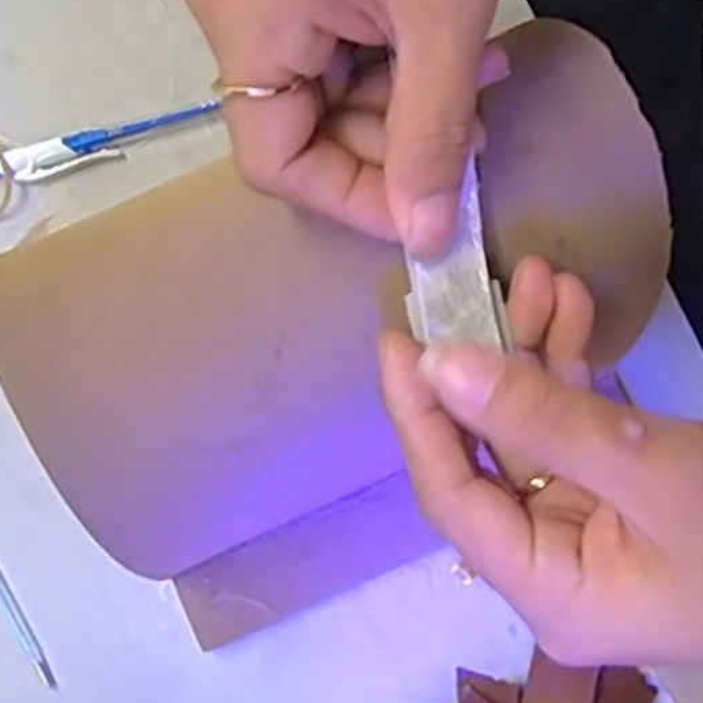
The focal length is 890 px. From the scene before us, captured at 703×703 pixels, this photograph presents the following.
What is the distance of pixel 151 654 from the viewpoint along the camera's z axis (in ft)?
1.085

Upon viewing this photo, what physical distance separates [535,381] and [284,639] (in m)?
0.183

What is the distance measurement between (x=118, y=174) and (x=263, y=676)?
0.208m

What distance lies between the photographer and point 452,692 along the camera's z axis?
1.072 ft

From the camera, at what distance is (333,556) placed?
330 millimetres

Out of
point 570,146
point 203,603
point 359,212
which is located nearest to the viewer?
point 359,212

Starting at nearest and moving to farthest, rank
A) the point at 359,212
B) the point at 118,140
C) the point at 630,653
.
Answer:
the point at 630,653 < the point at 359,212 < the point at 118,140

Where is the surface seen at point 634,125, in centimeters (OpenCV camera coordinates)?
(7.7, -6.1, 24.5)

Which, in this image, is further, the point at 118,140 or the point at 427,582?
the point at 118,140

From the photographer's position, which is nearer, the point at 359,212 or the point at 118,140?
the point at 359,212

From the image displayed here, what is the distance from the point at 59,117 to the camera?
37.5 cm

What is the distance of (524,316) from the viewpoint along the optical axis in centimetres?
22.8

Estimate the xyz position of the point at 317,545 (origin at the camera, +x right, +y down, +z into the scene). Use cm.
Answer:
(-1.3, 7.3, 33.1)

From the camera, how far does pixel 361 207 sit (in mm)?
215

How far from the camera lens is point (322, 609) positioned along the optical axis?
0.335 metres

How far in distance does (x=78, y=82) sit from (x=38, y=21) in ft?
0.108

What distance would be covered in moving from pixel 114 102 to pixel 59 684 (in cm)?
23.2

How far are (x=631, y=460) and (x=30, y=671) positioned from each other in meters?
0.248

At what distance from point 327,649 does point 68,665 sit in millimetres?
96

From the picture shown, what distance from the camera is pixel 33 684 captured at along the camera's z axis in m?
0.328

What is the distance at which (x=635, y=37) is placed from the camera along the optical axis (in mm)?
435

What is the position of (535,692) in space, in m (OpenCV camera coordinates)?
(0.066, 0.123, 0.317)

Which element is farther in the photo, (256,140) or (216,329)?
(216,329)
